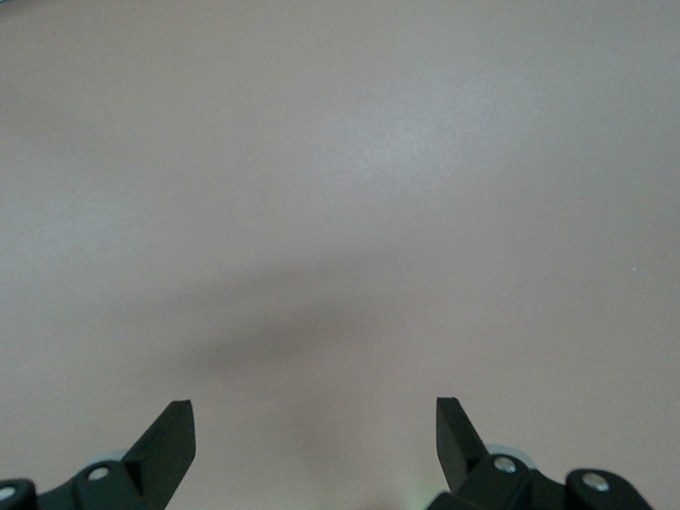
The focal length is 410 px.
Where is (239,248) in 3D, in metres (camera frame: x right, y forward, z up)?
(-0.160, 0.638, 0.013)

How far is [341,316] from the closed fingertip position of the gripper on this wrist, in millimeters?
485

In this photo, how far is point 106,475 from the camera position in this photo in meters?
0.103

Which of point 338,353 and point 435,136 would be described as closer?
point 435,136

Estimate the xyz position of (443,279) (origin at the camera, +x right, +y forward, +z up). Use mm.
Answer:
(155, 633, -36)

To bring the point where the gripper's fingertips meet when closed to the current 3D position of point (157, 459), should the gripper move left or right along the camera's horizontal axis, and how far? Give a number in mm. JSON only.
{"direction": "left", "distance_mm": 44}

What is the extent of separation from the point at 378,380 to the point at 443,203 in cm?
29.8

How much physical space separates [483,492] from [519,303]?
0.589 meters

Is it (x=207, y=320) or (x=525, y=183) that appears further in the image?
(x=207, y=320)

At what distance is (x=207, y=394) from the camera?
67.7 centimetres

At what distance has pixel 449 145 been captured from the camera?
23.71 inches

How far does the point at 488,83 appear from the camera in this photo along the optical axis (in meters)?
0.587

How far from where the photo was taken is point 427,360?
25.72 inches

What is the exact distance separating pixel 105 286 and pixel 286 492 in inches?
17.98

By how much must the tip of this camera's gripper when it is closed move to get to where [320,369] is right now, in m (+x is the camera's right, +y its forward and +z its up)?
(-0.025, 0.499, -0.122)

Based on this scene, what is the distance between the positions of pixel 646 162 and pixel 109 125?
2.615 ft

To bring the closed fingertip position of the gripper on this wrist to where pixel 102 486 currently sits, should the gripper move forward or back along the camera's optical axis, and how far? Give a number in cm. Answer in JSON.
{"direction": "back", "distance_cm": 6.4}

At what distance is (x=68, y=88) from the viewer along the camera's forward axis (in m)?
0.607

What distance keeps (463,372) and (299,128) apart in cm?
45.7

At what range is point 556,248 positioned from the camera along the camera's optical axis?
0.619 meters

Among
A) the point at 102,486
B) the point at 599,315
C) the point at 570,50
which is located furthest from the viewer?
the point at 599,315

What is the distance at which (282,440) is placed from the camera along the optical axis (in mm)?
684

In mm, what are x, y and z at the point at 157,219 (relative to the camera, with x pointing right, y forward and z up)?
(-286, 634, 58)

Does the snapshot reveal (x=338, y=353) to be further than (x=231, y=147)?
Yes

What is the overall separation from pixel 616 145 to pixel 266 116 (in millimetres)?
514

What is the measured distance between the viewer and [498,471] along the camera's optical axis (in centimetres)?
10.2

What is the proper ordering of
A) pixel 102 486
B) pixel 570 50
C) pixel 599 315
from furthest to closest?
pixel 599 315 → pixel 570 50 → pixel 102 486
